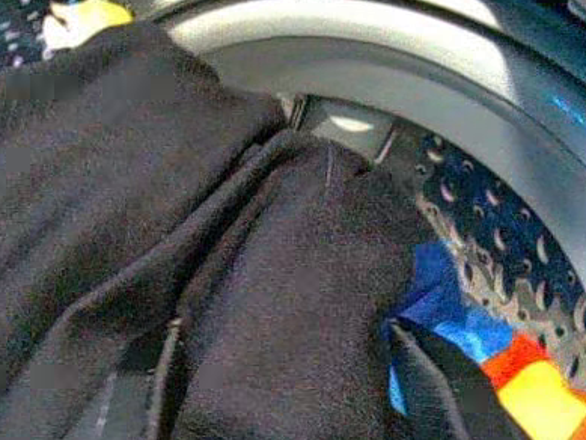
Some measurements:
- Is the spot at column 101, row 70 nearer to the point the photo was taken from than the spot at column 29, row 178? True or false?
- false
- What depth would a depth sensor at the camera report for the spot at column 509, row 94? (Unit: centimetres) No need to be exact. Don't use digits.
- forty-three centimetres
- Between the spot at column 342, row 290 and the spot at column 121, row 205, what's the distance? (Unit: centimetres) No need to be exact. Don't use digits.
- four centimetres
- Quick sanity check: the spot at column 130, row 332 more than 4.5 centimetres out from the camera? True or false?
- true
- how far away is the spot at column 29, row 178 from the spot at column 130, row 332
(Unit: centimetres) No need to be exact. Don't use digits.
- four centimetres
